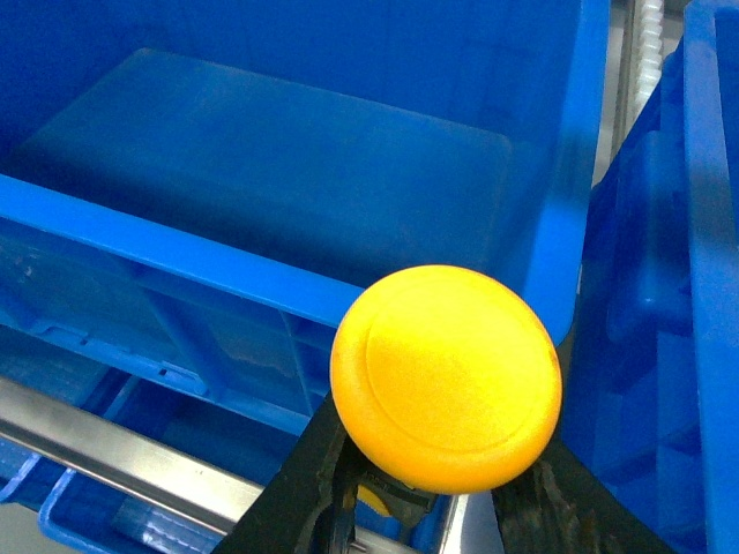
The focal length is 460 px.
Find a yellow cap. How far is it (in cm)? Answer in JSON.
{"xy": [447, 380], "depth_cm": 6.9}
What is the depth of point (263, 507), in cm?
6.3
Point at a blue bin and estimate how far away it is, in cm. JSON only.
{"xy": [655, 351], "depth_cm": 16.6}
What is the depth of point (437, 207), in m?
0.391
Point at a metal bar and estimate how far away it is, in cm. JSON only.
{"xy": [170, 479], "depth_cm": 30.0}
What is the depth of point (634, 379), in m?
0.178
